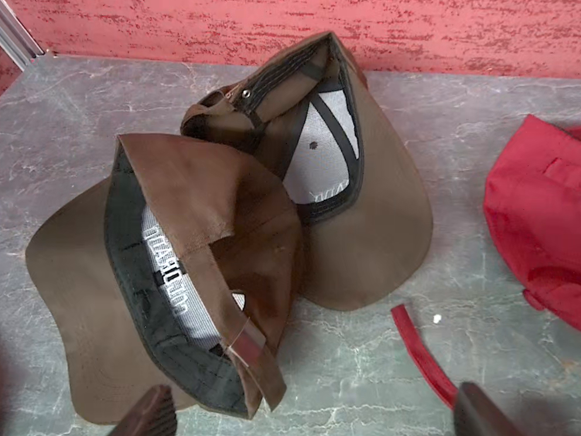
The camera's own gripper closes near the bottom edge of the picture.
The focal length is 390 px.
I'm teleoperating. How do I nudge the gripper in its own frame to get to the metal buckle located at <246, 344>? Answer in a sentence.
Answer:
The gripper should go 4.0 centimeters left, 9.3 centimeters down and 10.5 centimeters forward.
